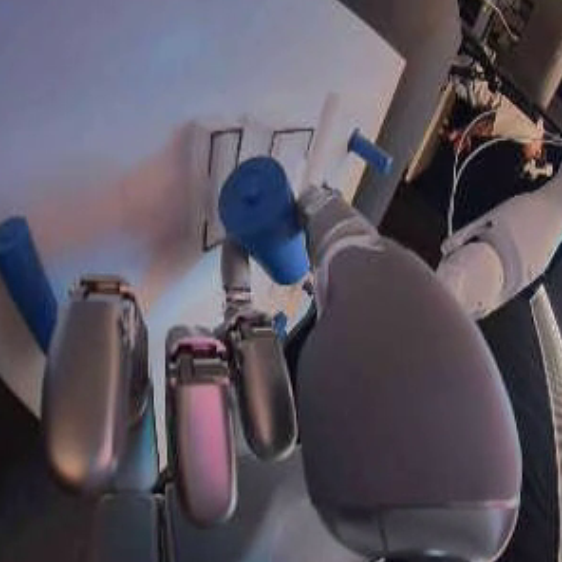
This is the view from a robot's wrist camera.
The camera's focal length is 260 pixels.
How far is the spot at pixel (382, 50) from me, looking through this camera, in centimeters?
20.0 centimeters
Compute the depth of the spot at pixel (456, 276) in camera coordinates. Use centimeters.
30.9 centimeters
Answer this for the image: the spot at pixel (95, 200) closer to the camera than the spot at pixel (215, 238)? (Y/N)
Y
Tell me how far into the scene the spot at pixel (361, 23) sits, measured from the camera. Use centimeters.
15.5 centimeters
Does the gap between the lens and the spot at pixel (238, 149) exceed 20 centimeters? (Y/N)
N
